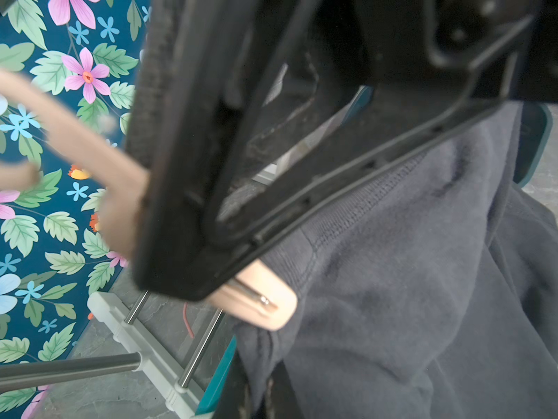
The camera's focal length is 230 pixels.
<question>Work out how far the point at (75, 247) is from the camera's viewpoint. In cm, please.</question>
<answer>43.4 cm</answer>
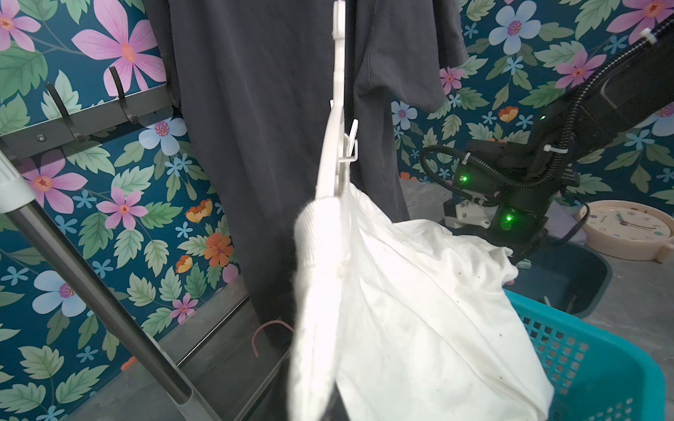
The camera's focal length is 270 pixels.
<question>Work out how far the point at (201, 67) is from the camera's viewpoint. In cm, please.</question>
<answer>37.3 cm</answer>
